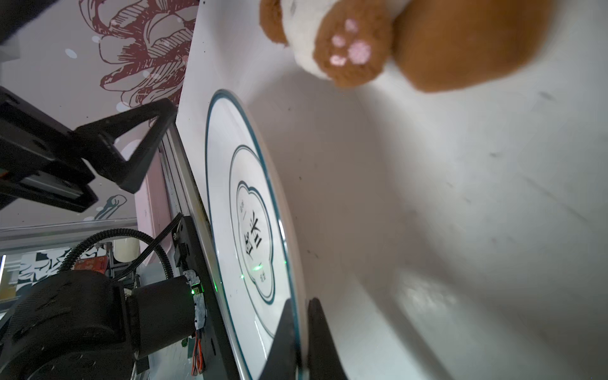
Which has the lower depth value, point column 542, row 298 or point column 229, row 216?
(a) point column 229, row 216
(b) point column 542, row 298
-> (b) point column 542, row 298
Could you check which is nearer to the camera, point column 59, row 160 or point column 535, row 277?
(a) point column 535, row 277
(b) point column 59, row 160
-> (a) point column 535, row 277
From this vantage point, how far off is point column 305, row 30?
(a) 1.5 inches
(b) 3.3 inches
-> (b) 3.3 inches
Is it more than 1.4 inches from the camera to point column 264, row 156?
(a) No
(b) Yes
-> (b) Yes
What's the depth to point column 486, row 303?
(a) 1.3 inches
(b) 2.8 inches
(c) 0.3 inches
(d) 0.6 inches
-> (b) 2.8 inches
